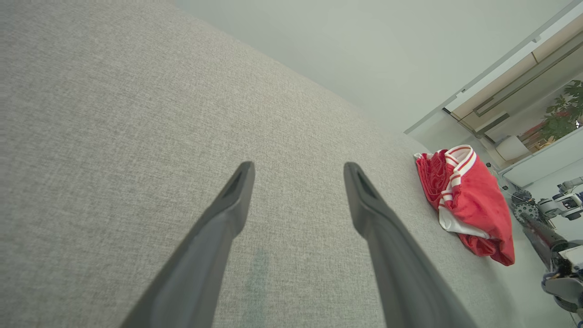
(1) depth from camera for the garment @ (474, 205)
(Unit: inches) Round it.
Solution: I'd estimate 12 inches.
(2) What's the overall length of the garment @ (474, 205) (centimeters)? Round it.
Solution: Around 19 centimeters, longest side.
